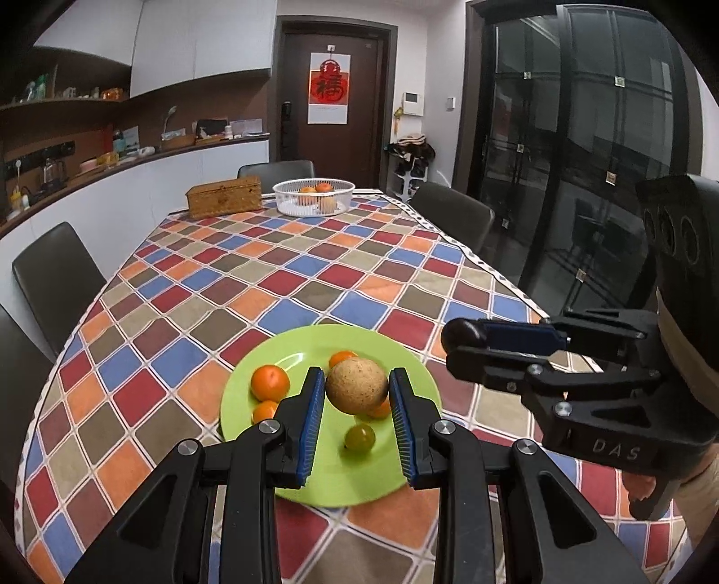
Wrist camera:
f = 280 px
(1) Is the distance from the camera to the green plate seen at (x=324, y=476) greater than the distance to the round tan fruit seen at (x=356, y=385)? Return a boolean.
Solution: True
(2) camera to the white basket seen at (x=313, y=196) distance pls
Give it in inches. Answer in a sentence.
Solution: In this image, the depth of the white basket seen at (x=313, y=196) is roughly 28.1 in.
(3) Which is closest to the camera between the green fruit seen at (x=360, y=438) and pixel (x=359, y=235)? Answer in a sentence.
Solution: Between the green fruit seen at (x=360, y=438) and pixel (x=359, y=235), the lens is nearest to the green fruit seen at (x=360, y=438).
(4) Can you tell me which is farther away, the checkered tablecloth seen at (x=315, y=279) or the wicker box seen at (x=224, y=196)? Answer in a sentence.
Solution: Looking at the checkered tablecloth seen at (x=315, y=279) and the wicker box seen at (x=224, y=196), the one further back is the wicker box.
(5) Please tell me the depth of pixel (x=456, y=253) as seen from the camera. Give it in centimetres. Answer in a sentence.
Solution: The z-distance from the camera to pixel (x=456, y=253) is 61.2 cm.
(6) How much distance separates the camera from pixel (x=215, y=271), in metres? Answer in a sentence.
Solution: In camera coordinates, pixel (x=215, y=271) has a depth of 0.490 m.
